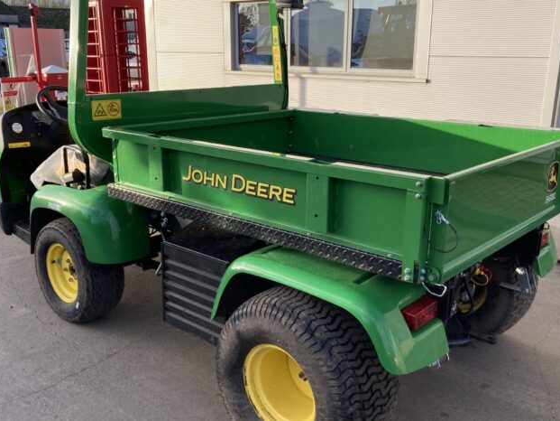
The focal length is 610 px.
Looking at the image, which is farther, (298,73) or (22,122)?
(298,73)

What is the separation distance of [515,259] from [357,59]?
445 cm

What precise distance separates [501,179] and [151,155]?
5.82ft

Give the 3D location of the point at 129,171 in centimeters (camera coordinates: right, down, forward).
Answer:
(-86, -22, 347)

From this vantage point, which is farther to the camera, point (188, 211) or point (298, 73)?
point (298, 73)

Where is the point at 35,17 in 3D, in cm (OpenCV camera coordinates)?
(-329, -259, 816)

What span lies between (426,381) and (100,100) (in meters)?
2.53

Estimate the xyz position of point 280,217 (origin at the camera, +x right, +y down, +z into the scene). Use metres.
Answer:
(0.00, 0.03, 2.82)

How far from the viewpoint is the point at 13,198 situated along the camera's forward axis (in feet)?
16.3

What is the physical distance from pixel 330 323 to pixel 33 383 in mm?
1902

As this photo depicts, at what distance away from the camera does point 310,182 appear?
2614 millimetres

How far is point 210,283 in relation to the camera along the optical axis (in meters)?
3.20

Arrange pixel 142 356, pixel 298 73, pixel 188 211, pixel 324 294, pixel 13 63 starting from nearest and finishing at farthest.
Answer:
pixel 324 294 < pixel 188 211 < pixel 142 356 < pixel 298 73 < pixel 13 63

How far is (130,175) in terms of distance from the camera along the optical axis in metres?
3.48

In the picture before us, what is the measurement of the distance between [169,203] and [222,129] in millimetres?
1048

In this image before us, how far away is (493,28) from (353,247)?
14.7 ft

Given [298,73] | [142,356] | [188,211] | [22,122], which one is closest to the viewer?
[188,211]

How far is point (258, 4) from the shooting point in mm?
8402

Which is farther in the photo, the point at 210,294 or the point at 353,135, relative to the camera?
the point at 353,135

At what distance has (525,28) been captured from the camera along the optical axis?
5.95 m

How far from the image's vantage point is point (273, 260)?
9.14 ft

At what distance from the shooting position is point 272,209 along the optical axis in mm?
2834

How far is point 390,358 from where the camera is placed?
2.38m
